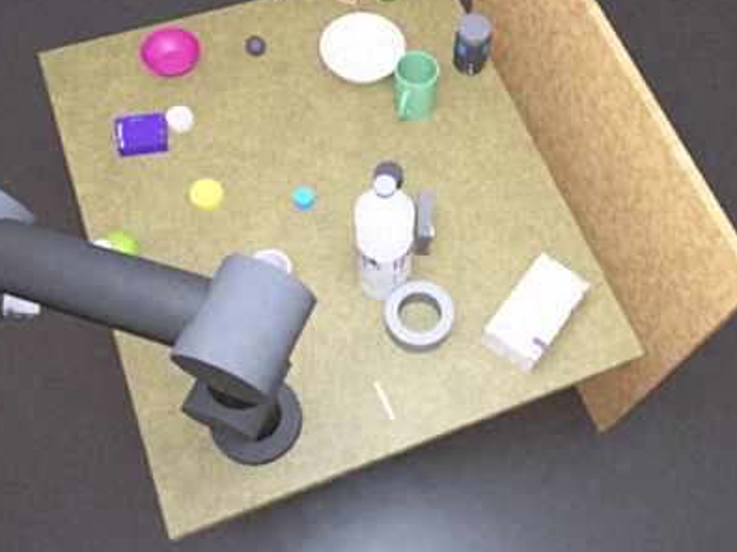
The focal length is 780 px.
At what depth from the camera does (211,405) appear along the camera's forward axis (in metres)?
1.044

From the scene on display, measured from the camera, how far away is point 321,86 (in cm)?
156.8

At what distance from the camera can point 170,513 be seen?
122.9 centimetres

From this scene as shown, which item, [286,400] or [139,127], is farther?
[139,127]

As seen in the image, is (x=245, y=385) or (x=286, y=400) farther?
(x=286, y=400)

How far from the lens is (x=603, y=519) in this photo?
1.890m

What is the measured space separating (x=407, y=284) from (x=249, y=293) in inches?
22.25

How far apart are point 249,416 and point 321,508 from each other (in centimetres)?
94.5

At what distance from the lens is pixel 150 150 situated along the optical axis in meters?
1.493

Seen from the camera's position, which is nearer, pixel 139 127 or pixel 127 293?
pixel 127 293

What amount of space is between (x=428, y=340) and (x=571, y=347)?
258 millimetres

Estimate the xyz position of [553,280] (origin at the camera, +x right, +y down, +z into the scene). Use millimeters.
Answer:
(316, 8, 1313)

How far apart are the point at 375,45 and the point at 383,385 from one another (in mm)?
709

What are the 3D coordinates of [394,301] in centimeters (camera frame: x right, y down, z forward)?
(4.5, 4.3, 132.1)

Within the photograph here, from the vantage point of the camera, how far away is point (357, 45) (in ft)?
5.258

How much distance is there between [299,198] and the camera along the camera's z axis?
1430mm

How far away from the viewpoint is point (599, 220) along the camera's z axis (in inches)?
62.54
